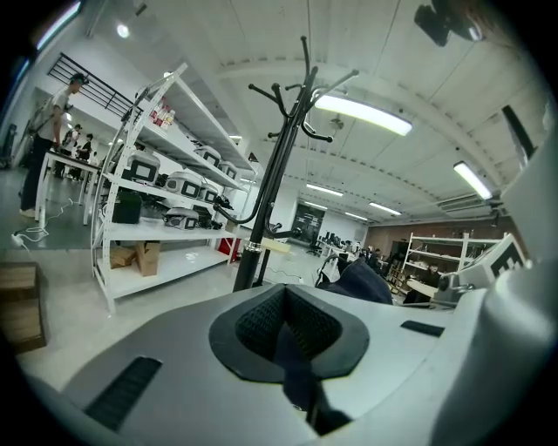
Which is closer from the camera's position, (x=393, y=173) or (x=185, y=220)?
(x=185, y=220)

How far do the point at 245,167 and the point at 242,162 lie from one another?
23.5cm

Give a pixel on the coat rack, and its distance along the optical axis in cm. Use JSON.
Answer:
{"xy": [266, 219], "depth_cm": 33.1}

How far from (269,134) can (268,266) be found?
2852mm

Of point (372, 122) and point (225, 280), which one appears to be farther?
point (225, 280)

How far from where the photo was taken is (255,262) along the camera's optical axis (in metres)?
0.348

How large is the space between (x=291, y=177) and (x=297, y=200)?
988 mm

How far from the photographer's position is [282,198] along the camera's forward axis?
5370mm

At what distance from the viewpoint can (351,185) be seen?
12.632ft

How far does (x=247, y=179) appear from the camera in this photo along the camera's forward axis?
5.224 meters

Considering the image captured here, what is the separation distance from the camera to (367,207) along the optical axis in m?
4.580

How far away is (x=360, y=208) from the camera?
4768mm

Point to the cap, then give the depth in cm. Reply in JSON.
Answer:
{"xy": [364, 283], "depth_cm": 14.2}

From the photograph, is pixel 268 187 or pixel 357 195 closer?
pixel 268 187

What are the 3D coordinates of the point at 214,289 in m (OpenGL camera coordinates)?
(-0.858, -0.874, -1.458)

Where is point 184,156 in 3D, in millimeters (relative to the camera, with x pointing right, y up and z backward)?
(-989, 662, -1083)

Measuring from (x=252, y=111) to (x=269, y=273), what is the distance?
10.483ft

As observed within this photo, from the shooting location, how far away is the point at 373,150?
201.4cm
